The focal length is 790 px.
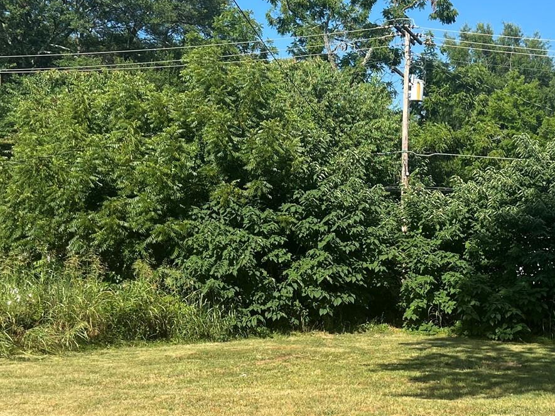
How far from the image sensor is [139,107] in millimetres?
20965

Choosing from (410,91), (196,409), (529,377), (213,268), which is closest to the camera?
(196,409)

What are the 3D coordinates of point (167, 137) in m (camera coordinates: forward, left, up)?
(19.15, 2.46, 1.61)

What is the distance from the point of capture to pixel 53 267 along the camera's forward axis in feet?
60.2

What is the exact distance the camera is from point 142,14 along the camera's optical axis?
2105 inches

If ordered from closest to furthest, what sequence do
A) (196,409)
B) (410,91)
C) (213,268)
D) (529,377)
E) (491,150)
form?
(196,409) < (529,377) < (213,268) < (410,91) < (491,150)

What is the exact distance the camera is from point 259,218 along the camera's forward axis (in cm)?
1815

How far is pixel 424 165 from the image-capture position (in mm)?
40040

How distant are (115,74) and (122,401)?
55.5 feet

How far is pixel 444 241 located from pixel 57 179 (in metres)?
9.66

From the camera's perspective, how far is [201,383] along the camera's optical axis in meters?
11.1

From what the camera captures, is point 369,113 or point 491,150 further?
point 491,150

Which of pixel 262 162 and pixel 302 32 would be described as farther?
pixel 302 32

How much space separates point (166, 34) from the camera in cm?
5348

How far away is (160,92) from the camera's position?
2145 cm

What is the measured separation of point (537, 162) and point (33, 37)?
39241mm

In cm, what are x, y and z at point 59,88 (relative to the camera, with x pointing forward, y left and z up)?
(2655, 669, 368)

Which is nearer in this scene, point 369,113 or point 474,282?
point 474,282

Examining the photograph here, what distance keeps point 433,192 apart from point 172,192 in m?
7.30

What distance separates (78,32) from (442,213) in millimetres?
36734

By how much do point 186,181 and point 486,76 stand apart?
42.1 meters

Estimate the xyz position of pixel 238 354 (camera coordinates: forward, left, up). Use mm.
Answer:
(14613, 684, -2716)

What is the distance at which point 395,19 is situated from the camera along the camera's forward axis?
3151 cm
